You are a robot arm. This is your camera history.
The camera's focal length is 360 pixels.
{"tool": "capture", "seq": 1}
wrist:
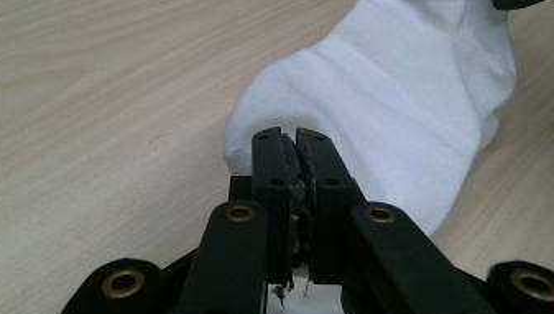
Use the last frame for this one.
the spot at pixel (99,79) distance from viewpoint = 18.3 centimetres
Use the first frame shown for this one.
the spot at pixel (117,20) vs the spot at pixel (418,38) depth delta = 4.4 centimetres
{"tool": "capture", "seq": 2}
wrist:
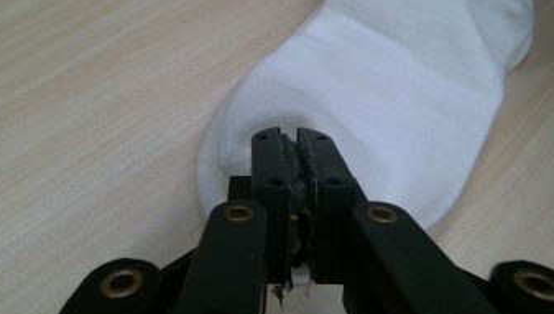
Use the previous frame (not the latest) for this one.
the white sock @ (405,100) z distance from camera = 14.3 centimetres
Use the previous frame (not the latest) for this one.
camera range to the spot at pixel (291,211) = 8.0 centimetres
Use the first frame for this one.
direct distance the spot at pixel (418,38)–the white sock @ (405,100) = 3.9 centimetres
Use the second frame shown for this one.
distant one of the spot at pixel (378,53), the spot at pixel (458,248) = the spot at pixel (378,53)
